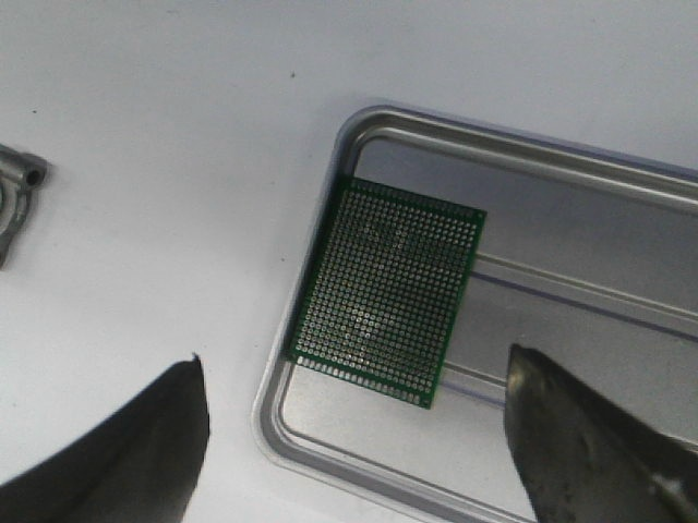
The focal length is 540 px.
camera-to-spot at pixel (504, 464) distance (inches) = 8.0
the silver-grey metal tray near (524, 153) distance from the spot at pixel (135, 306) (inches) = 7.0
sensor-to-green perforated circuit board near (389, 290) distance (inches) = 8.6
